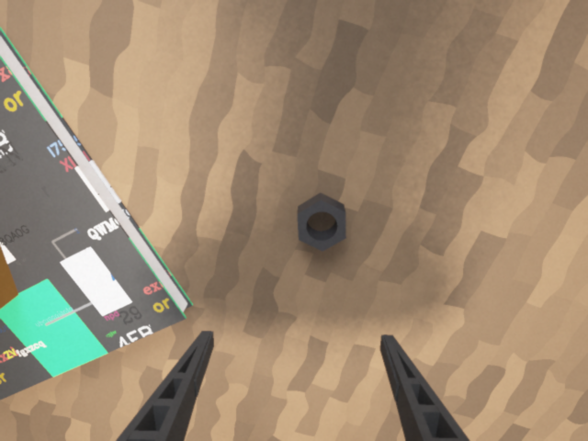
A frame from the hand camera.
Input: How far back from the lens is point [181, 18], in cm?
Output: 14.4 cm.
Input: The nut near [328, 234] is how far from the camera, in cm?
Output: 16.5 cm.
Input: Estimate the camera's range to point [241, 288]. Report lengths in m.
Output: 0.183 m.
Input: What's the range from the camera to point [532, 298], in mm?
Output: 178 mm.
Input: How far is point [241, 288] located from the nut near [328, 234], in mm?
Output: 50 mm.
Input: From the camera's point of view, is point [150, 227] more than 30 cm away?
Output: No.
